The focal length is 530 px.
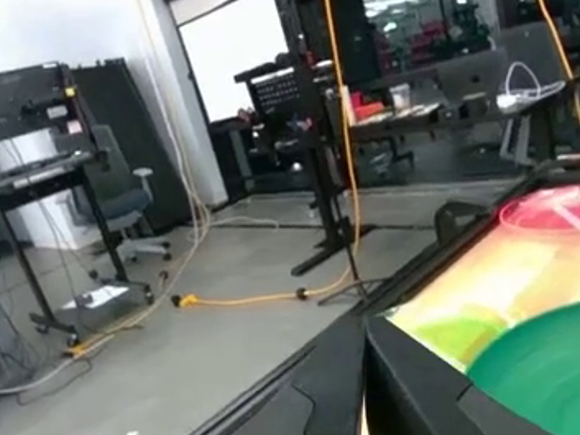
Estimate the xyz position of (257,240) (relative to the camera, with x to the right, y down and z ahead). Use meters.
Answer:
(-0.229, 0.165, 3.759)

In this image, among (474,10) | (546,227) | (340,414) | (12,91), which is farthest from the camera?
(474,10)

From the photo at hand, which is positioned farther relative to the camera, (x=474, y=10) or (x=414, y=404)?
(x=474, y=10)

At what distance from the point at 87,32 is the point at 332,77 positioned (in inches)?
102.94

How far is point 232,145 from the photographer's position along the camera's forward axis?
4483 millimetres

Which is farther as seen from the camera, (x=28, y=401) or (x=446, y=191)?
(x=446, y=191)

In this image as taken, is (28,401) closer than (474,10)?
Yes

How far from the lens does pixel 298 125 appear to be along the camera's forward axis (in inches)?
98.33

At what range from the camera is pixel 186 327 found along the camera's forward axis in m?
2.683

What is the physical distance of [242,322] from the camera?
2556 millimetres

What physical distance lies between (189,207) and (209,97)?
3.015 ft

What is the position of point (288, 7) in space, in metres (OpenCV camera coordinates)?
(-0.007, -1.245, 3.217)

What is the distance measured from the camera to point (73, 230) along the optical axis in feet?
13.216

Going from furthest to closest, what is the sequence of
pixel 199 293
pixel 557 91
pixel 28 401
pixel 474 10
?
pixel 474 10
pixel 199 293
pixel 28 401
pixel 557 91

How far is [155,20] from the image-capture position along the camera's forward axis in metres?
4.137

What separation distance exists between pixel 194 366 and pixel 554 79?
74.86 inches

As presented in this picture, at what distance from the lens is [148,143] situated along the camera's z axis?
4.268 metres

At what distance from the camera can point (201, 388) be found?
2079 millimetres

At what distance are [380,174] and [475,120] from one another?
2189 millimetres

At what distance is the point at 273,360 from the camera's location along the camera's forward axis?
212.8cm

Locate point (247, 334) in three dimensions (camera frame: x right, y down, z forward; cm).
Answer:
(-19.5, 53.6, 242.7)

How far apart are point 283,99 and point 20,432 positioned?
181.8 centimetres

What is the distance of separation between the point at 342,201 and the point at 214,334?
1.405m
